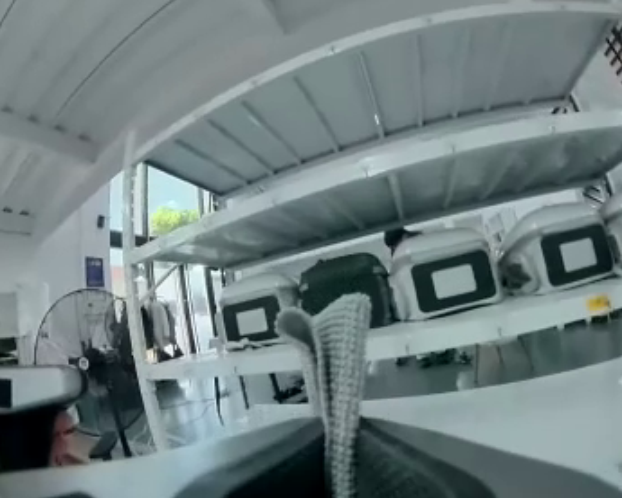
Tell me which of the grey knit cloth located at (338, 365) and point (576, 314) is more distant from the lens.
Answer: Point (576, 314).
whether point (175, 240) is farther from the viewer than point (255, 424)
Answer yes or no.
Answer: No.
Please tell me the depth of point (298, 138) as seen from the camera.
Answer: 1207 millimeters.
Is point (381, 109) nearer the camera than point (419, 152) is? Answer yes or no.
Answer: No.
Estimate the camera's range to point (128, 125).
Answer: 2021 millimeters.
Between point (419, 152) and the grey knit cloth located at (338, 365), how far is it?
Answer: 615 millimeters.
